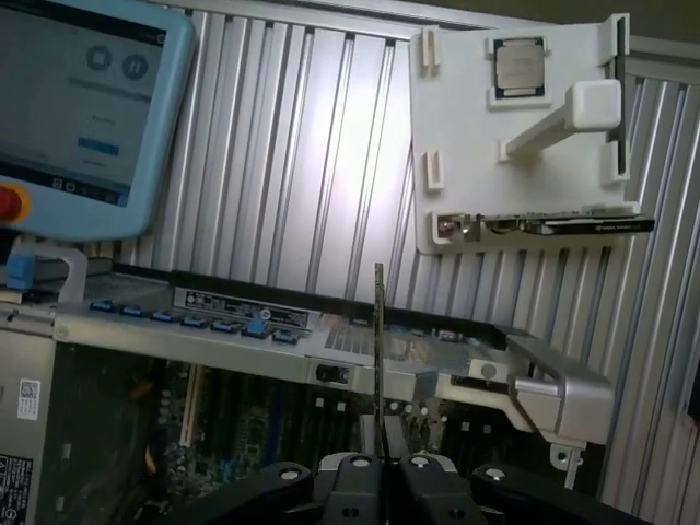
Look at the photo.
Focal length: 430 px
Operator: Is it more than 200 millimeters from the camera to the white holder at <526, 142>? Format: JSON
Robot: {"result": true}
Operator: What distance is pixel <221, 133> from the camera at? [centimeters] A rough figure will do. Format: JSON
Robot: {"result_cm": 42}
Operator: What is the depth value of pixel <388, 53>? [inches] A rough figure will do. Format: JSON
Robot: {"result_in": 16}
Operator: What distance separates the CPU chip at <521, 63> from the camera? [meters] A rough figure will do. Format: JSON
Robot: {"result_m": 0.39}
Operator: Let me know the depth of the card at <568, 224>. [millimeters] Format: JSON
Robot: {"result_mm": 336}
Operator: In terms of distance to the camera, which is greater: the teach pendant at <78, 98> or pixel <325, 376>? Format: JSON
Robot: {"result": "teach pendant at <78, 98>"}
